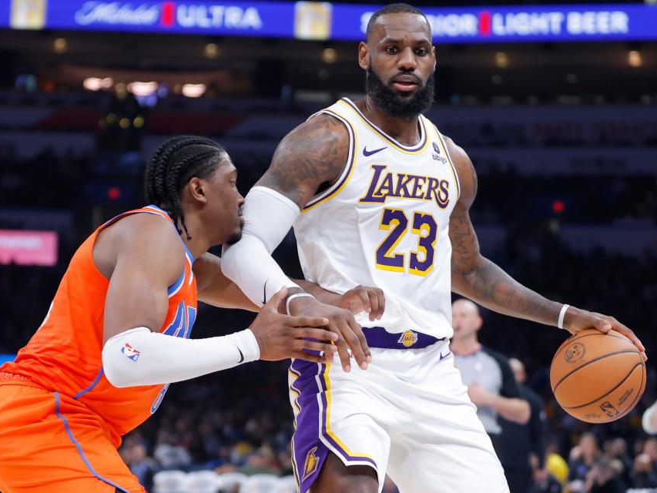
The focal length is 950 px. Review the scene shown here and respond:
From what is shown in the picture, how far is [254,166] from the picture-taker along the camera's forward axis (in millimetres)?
20930

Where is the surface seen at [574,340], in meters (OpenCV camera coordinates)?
(1.01, 0.38, 3.85)

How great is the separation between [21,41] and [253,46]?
5796 mm

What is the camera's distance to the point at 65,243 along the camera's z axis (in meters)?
20.2

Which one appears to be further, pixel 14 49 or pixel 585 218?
pixel 14 49

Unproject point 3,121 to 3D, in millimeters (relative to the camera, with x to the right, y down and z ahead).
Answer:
(-7714, -2971, 22590)

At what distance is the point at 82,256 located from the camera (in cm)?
306

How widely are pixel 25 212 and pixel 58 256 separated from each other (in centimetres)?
151

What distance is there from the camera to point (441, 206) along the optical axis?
12.1 ft

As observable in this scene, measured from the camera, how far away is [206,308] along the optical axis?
64.0ft

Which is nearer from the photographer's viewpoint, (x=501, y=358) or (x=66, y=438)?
(x=66, y=438)

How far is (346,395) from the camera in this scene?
3347mm

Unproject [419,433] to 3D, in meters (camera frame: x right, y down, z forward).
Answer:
(0.33, 0.68, 3.45)

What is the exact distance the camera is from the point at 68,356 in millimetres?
3003

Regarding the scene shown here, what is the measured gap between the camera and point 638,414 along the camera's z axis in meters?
14.5

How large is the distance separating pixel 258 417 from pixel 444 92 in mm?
11286

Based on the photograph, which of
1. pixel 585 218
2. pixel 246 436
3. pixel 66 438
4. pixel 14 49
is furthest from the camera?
pixel 14 49

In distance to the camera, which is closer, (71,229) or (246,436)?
(246,436)

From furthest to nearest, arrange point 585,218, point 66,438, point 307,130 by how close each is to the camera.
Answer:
point 585,218, point 307,130, point 66,438

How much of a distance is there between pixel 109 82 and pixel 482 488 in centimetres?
2550

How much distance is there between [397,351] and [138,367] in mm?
1092

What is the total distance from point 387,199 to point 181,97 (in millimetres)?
20524

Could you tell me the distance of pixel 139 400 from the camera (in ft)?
10.3
